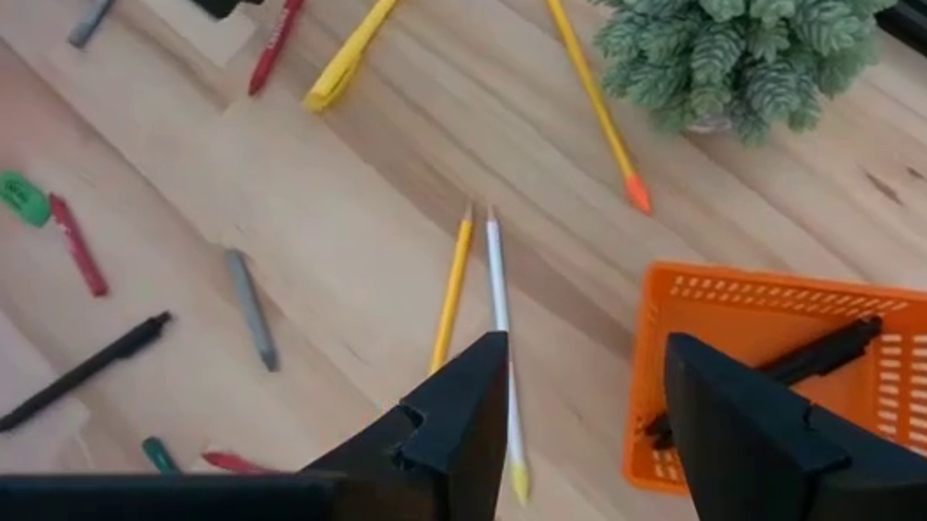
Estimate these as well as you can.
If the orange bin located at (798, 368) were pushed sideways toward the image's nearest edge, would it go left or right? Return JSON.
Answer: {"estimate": "right"}
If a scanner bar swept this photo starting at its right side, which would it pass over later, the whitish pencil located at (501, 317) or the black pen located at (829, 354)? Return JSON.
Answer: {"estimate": "the whitish pencil"}
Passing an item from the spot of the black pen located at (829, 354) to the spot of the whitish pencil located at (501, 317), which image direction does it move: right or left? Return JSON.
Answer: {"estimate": "left"}
